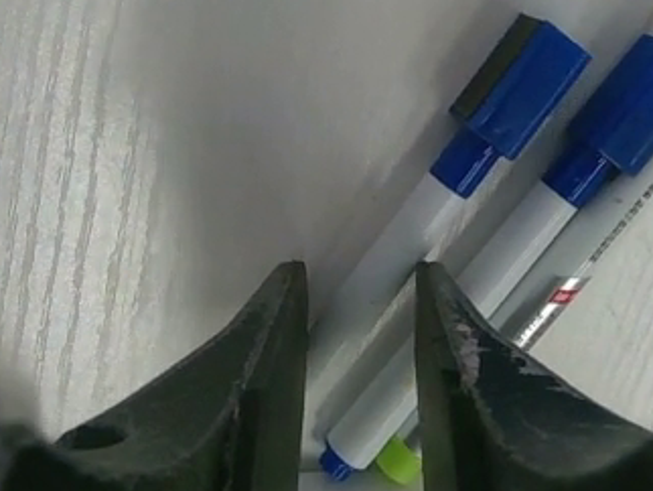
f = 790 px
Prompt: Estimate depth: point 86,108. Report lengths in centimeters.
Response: 13.6 cm

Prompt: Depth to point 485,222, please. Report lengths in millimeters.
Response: 149 mm

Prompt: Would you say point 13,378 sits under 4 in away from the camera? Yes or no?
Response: no

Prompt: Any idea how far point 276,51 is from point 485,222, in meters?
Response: 0.050 m

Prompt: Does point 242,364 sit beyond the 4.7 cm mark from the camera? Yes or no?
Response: yes

